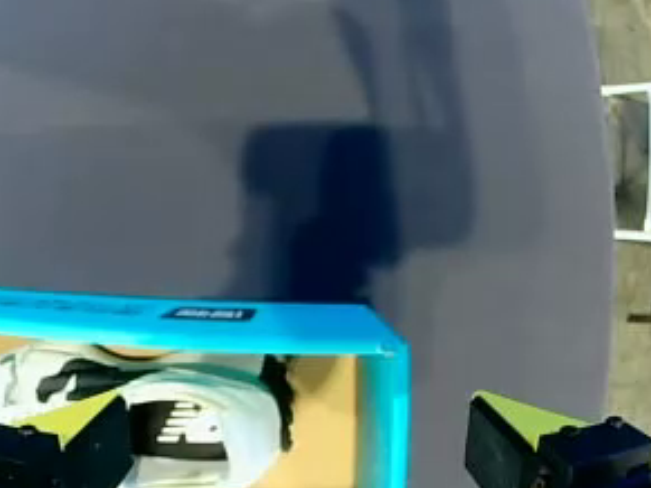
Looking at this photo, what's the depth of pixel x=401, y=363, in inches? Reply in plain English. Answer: From where the picture was taken, pixel x=401, y=363 is about 8.9 inches away.
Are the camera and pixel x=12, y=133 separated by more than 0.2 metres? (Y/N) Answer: Y.
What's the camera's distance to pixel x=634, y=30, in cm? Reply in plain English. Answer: The distance between the lens and pixel x=634, y=30 is 120.7 centimetres.
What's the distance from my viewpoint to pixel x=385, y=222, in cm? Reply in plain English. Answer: From the viewpoint of this photo, pixel x=385, y=222 is 37.1 centimetres away.
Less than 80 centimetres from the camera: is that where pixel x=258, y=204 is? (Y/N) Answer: Y.
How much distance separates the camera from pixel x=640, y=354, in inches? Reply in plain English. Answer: The depth of pixel x=640, y=354 is 47.2 inches.
